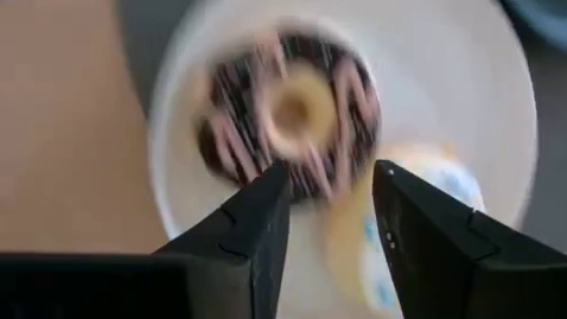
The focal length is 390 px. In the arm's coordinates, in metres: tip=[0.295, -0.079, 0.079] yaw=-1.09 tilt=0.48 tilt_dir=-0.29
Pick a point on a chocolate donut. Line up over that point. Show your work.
Chocolate donut: pixel (287, 117)
Where the gripper would land: (249, 147)
Gap right in the picture ≈ 0.007 m
Gap up in the picture ≈ 0.016 m
Picture right, in the arm's axes = (cos(yaw), sin(yaw)) = (cos(-1.09), sin(-1.09)) = (0.462, -0.887)
Picture up, in the arm's axes = (-sin(yaw), cos(yaw)) = (0.887, 0.462)
Move = gap right * picture right + gap up * picture up = 0.007 * (0.462, -0.887) + 0.016 * (0.887, 0.462) = (0.017, 0.001) m
New position = tip + move = (0.295, -0.079) + (0.017, 0.001) = (0.312, -0.078) m
Length of the move = sqrt(0.017^2 + 0.001^2) = 0.017 m
Lined up to begin with (within 0.02 m)? 0.017 < 0.02, so yes
